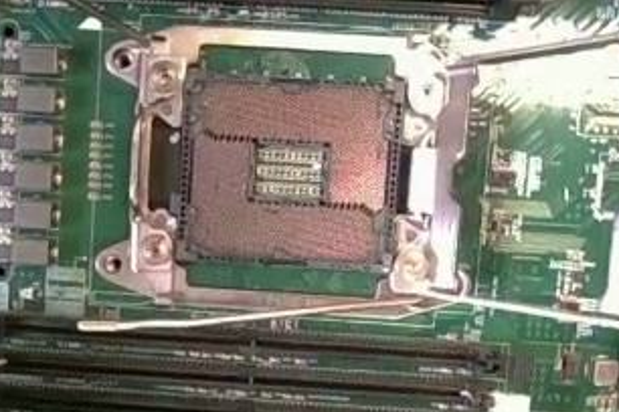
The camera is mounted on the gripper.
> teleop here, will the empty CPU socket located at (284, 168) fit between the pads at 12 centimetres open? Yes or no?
Yes
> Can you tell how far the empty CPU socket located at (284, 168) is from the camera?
216 millimetres
